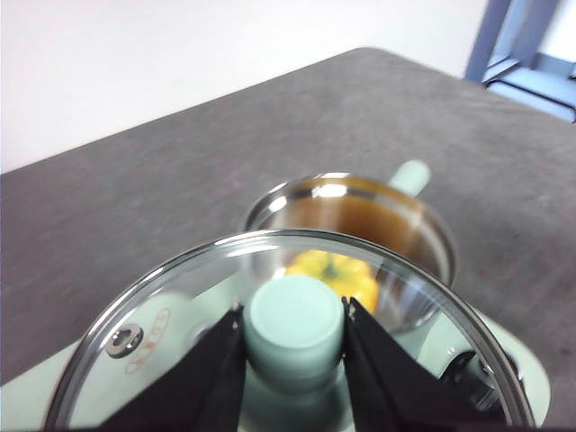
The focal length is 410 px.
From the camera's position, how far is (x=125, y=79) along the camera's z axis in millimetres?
604

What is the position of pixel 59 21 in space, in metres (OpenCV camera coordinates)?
(-0.288, -0.240, 0.503)

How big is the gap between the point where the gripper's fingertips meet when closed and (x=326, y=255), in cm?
6.5

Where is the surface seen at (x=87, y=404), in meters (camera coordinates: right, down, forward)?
(-0.070, 0.064, 0.139)

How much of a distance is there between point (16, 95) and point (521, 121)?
79.3cm

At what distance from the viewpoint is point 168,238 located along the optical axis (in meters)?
0.481

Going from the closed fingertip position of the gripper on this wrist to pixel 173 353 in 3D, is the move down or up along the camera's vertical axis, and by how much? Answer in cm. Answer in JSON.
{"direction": "down", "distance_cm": 2.2}

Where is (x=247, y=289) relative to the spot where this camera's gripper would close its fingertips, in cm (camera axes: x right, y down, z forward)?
(-2.1, 0.2, 5.2)

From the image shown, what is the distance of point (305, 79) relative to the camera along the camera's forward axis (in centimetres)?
82.7

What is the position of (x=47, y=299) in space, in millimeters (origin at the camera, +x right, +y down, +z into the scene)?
(-246, 82, 409)

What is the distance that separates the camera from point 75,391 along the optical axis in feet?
0.458

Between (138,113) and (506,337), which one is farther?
(138,113)

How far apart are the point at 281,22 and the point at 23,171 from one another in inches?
19.63

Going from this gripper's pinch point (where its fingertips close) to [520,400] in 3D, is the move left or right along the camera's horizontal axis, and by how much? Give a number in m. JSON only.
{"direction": "right", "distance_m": 0.075}

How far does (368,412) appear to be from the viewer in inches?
3.38

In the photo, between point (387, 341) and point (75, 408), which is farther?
point (75, 408)

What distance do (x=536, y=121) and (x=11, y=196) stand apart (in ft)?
2.772

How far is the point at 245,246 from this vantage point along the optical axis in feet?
0.602

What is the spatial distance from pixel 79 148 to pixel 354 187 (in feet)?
1.491

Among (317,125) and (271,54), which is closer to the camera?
(317,125)

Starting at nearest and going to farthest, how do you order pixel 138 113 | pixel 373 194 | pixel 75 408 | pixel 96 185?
pixel 75 408
pixel 373 194
pixel 96 185
pixel 138 113

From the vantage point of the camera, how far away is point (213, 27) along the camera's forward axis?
26.22 inches

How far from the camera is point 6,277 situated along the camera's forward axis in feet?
1.396

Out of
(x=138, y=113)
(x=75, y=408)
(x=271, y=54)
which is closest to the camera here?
(x=75, y=408)

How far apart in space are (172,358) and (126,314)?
0.025 m

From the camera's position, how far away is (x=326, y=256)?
0.607 ft

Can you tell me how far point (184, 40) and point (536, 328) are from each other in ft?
2.008
